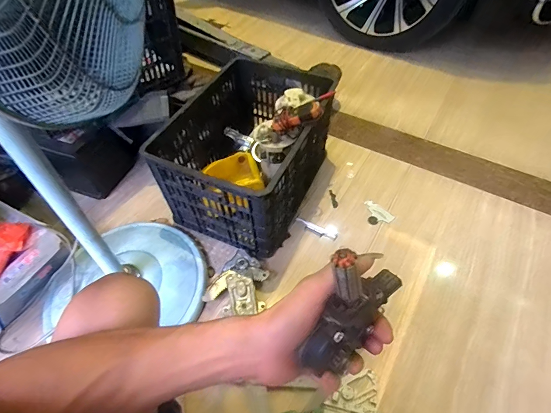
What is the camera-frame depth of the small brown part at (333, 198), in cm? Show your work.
Edges: (330, 189), (336, 208)
Physical span across the view: about 6.1 cm
Apparent span = sqrt((336 - 330)^2 + (208 - 189)^2) = 20 px
Focal length: about 330 px
Depth = focal length * physical span / apparent span = 330 * 6.1 / 20 = 100.6 cm
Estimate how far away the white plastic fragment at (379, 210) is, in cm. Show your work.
Edges: (364, 202), (391, 222)
Physical span across the view: about 10.2 cm
Apparent span = sqrt((391 - 364)^2 + (222 - 202)^2) = 34 px
Depth = focal length * physical span / apparent span = 330 * 10.2 / 34 = 99.0 cm
